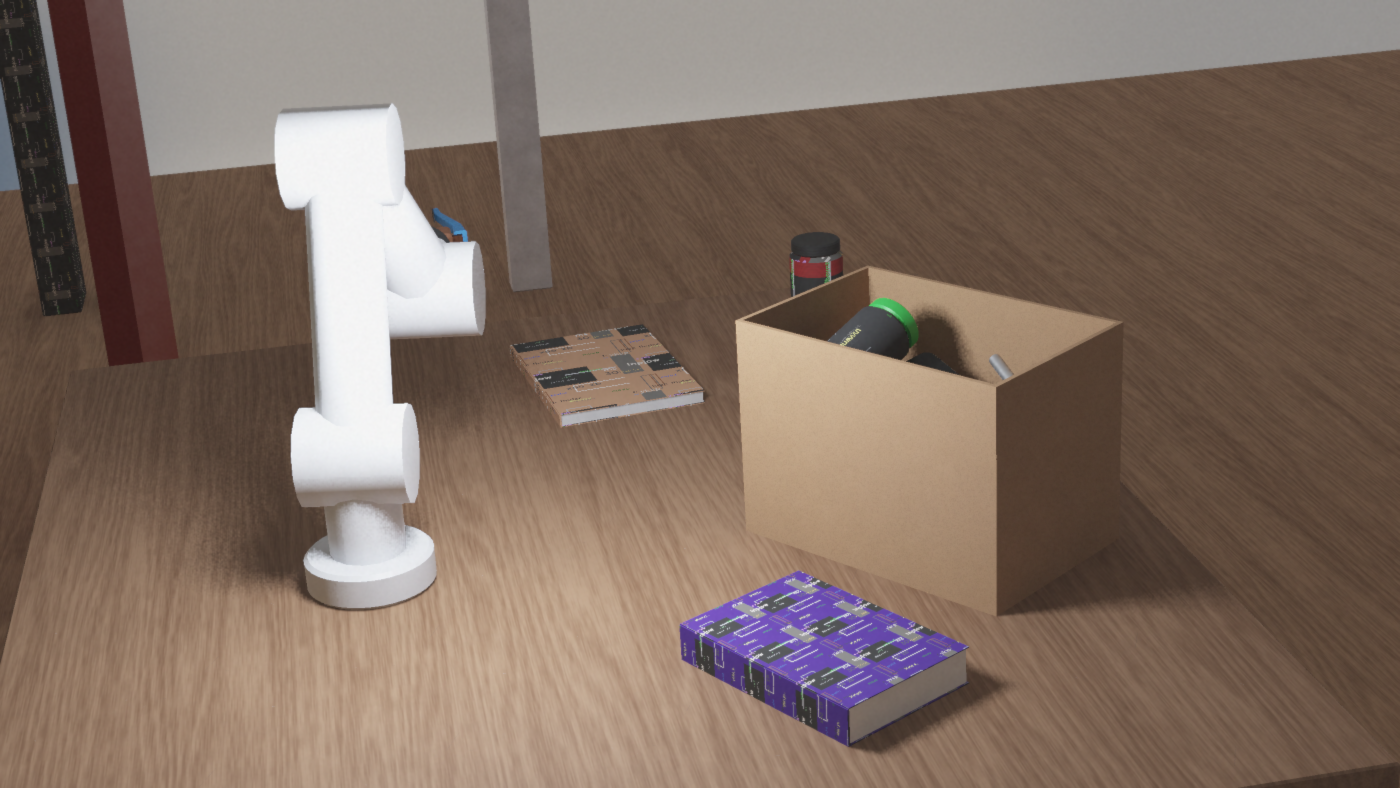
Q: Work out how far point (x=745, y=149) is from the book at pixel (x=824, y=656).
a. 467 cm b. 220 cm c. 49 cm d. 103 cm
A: a.
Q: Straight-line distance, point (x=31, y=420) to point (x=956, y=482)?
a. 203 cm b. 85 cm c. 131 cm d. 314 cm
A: d.
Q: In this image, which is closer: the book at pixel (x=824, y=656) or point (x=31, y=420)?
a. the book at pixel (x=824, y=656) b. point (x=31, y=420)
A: a.
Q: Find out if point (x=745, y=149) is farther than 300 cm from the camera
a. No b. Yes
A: b.
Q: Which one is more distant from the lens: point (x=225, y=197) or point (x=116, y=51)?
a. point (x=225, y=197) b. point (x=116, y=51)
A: a.
